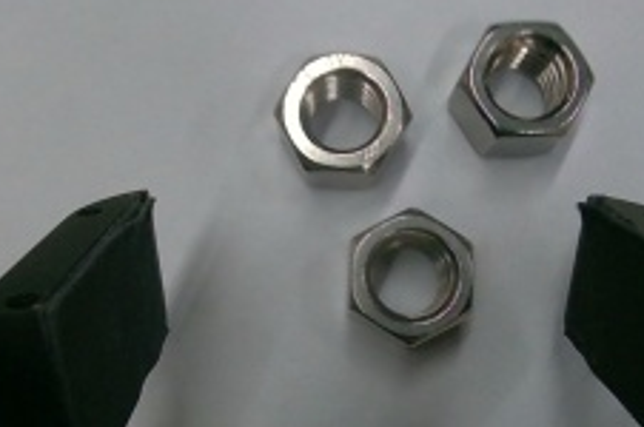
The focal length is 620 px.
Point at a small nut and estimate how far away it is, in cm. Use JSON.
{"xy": [340, 75], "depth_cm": 10.7}
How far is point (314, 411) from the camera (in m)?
0.111
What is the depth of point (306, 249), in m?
0.114
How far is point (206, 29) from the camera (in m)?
0.117
